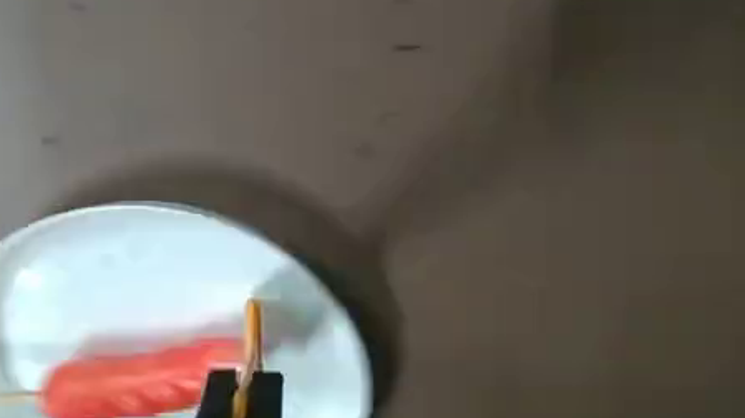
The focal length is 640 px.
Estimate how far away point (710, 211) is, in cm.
24.7
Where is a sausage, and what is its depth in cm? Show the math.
Location: (141, 379)
Opposite edges: (136, 352), (147, 417)
Span in pixels = √((147 - 136)² + (417 - 352)²) = 66 px
Physical span ≈ 2.8 cm
Depth = focal length · physical span / span in pixels = 640 · 2.8 / 66 = 27.2 cm
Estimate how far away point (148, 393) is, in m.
0.269
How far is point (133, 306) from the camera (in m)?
0.282
